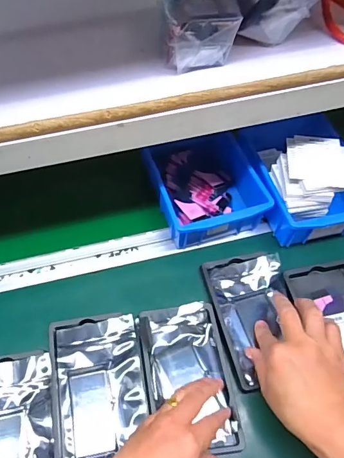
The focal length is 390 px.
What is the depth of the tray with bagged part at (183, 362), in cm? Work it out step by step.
Endpoints: (185, 303), (217, 454)
Real span ~ 17.5 cm
Span in the image = sqrt((217 - 185)**2 + (454 - 303)**2) = 154 px
Distance from the camera = focal length * real span / span in the image = 390 * 17.5 / 154 = 44.3 cm
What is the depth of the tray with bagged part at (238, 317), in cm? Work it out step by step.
Endpoints: (214, 261), (257, 390)
Real span ~ 16.4 cm
Span in the image = sqrt((257 - 214)**2 + (390 - 261)**2) = 136 px
Distance from the camera = focal length * real span / span in the image = 390 * 16.4 / 136 = 47.0 cm
